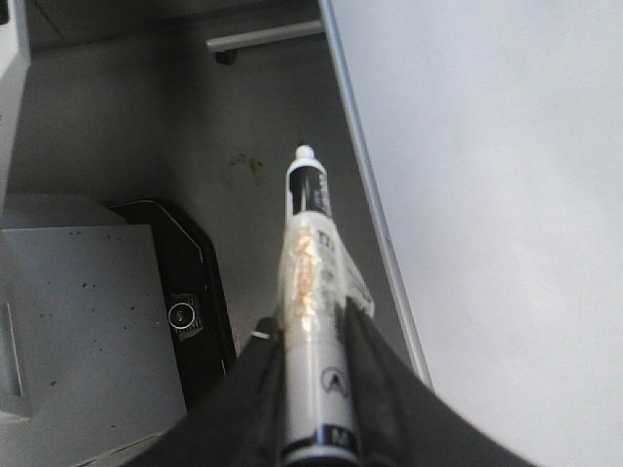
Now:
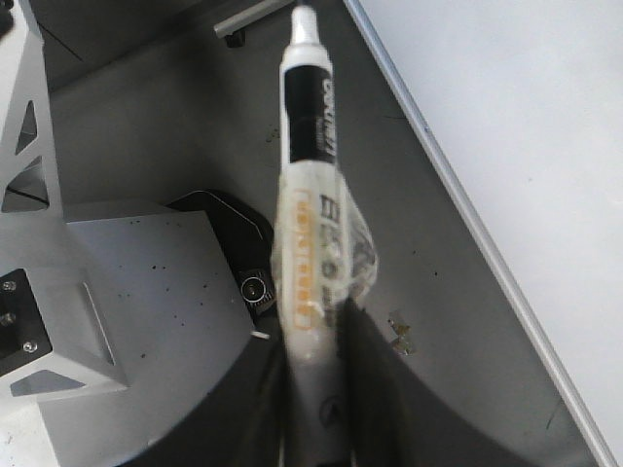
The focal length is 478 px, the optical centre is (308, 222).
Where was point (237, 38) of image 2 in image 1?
[227, 56]
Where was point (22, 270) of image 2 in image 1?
out of view
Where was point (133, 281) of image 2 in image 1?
[60, 300]
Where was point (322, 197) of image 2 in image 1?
moved
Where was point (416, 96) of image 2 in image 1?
[385, 210]
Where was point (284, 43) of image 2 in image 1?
[271, 73]
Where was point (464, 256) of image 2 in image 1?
[393, 322]
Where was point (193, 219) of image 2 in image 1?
[136, 233]
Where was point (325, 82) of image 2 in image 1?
moved
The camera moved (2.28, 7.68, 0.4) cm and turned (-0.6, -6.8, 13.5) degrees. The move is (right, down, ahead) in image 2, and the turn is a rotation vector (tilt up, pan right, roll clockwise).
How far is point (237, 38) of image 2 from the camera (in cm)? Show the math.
In image 1: (227, 56)
Lens distortion: small
With the camera's turn undone = (227, 56) rotated by (0.6, 6.8, -13.5) degrees = (247, 70)
Disparity in y = 70 - 38 = 32 px
Pixels from centre = 70 - 222 = -152 px
Depth = (focal length × move down - pixels from centre × move ahead) / disparity = (478 × 7.68 - (-152) × 0.4) / 32 = (3671.04 - (-60.8)) / 32 = 3731.84 / 32 = 116.6 cm
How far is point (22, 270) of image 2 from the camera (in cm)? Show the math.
In image 1: out of view, so can't triangulate
Estimated depth ≈ 42.7 cm
